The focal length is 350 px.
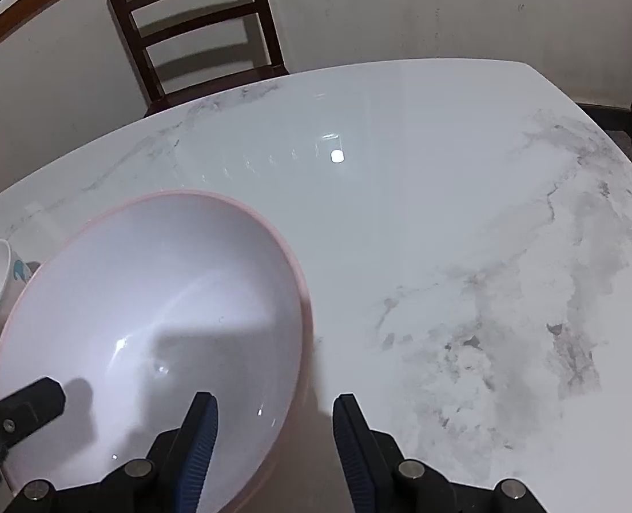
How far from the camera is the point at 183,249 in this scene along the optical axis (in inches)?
6.43

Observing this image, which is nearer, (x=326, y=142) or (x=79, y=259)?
(x=79, y=259)

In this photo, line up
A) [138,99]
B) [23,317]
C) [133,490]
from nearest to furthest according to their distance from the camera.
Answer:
[133,490], [23,317], [138,99]

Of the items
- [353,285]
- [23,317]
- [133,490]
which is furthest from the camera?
[353,285]

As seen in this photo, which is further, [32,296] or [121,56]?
[121,56]

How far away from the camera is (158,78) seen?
833 millimetres

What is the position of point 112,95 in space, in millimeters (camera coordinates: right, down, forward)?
(-564, -496, 819)

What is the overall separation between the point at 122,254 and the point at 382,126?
0.242 m

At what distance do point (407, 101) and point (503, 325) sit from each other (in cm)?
24.4

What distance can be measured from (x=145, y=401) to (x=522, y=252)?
249 mm

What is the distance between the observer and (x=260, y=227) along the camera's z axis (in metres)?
0.130

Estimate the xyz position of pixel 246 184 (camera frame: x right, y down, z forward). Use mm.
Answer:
(-54, -58, 273)

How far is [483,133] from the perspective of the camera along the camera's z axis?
0.929 feet

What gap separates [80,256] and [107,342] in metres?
0.051

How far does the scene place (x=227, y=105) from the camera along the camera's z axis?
1.204 feet

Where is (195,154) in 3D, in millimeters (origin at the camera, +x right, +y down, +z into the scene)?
(-112, -101, 314)

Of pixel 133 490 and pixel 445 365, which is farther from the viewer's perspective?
pixel 445 365

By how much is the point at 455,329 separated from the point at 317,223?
0.370 feet

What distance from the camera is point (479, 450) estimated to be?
0.139 m

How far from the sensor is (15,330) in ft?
0.395

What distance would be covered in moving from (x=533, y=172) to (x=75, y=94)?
1085mm

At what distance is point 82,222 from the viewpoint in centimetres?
28.6

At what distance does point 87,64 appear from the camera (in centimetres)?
72.0
